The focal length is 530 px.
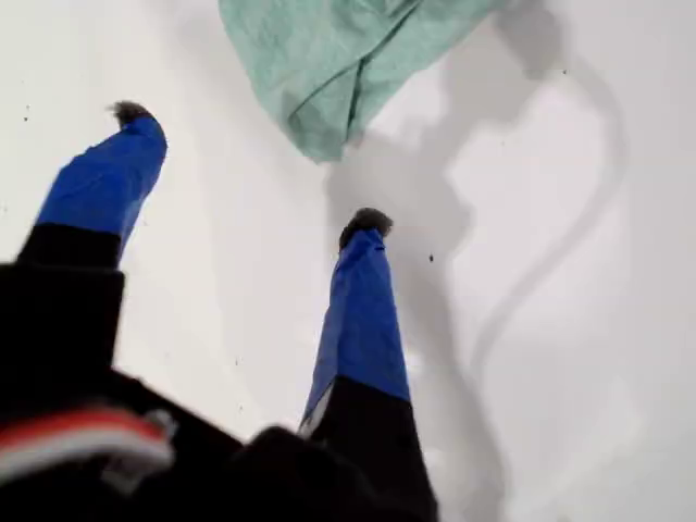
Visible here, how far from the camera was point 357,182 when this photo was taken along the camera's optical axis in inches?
10.01

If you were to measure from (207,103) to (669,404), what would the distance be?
0.852 feet

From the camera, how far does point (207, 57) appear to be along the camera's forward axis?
275mm

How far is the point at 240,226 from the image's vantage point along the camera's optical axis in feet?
0.958

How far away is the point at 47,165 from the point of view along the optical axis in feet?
1.123

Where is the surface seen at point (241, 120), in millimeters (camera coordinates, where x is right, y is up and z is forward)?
(-53, 72, 274)

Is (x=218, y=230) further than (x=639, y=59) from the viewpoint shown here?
Yes

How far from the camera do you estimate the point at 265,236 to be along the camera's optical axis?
0.941 ft

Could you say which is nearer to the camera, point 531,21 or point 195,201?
point 531,21

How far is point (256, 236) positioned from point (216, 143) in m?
0.054

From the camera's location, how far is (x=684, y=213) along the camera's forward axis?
210 mm

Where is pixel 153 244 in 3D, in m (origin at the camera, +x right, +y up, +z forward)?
(-0.115, 0.010, 0.322)

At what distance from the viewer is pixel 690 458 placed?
0.231m

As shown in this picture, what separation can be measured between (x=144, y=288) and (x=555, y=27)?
266mm

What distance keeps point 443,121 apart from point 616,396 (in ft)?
0.465

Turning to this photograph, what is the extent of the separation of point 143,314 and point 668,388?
28.9 cm

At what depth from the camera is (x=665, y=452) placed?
23.4 centimetres

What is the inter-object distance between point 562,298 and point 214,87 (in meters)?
0.198

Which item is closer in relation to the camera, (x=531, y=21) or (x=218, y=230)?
(x=531, y=21)

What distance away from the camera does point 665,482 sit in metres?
0.237

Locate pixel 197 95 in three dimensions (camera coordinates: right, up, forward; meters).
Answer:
(-0.078, 0.088, 0.282)
